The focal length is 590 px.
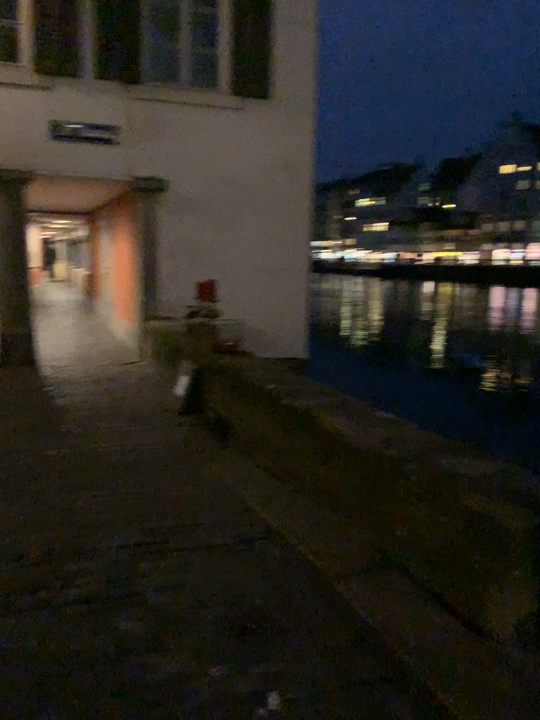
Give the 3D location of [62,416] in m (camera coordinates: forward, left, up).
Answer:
(4.97, 1.73, -0.54)

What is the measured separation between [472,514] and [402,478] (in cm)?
45

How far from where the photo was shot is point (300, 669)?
2.03 meters

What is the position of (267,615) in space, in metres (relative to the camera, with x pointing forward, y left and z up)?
(2.34, 0.01, -1.04)

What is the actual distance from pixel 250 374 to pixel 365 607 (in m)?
2.37

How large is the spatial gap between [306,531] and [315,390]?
3.51 feet

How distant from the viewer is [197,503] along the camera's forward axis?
11.2 feet

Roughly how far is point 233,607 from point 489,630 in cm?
97

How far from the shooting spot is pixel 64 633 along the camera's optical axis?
6.99ft

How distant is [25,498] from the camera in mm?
3322

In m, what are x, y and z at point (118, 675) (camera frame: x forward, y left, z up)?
(1.93, 0.49, -1.05)

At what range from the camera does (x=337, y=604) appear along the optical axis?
2.41 metres

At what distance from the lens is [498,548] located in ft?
6.90

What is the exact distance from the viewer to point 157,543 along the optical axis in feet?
9.51

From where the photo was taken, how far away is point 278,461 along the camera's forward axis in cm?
390

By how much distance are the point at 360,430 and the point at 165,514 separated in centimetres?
115

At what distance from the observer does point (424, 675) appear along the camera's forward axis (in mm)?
1956
